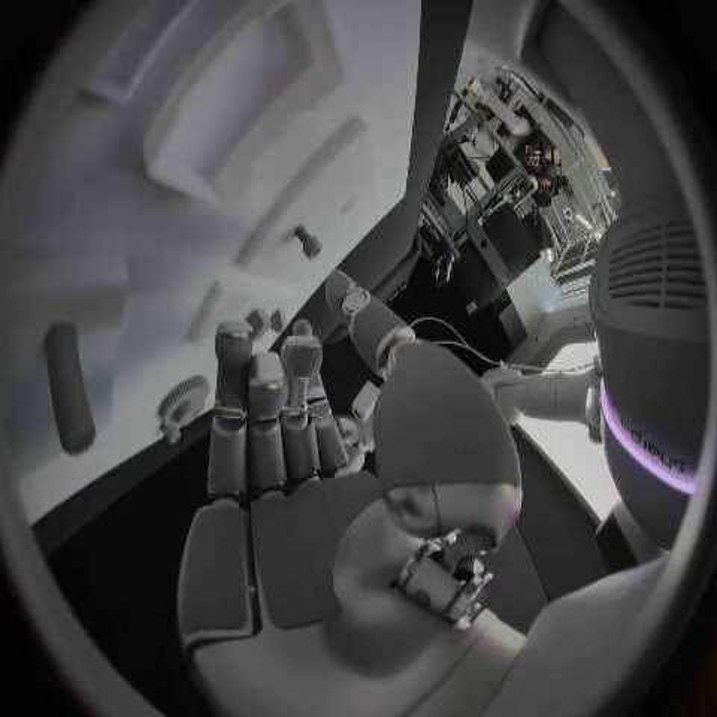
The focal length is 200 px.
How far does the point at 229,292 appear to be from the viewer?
5.19 inches

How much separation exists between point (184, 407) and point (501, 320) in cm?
432.4

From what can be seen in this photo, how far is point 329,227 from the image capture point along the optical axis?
0.560 feet

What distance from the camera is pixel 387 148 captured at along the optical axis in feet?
0.42

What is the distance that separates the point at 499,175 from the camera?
2.872 feet

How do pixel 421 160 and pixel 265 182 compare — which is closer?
pixel 265 182

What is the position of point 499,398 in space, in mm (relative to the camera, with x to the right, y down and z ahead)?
(347, 78, 398)

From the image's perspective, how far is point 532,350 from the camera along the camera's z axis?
2657 millimetres

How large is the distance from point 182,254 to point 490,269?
1.28 metres

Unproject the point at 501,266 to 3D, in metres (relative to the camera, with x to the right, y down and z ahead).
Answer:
(0.844, -0.412, 0.918)

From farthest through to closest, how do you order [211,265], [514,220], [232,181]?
[514,220] → [211,265] → [232,181]

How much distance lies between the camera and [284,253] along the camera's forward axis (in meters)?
0.15

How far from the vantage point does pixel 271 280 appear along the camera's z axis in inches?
6.54

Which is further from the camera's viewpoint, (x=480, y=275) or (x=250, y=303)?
(x=480, y=275)

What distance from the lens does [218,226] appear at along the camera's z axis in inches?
3.33

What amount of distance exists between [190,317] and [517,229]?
133.1cm

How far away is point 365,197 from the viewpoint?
0.562ft

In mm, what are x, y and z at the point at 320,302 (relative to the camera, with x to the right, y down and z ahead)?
(-56, -75, 340)

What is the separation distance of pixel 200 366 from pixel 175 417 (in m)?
0.06

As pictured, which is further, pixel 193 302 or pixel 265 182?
pixel 193 302

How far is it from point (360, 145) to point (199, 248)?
0.375 feet

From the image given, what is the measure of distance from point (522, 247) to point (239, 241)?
4.209 ft

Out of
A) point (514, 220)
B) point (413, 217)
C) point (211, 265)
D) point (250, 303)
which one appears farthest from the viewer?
point (514, 220)
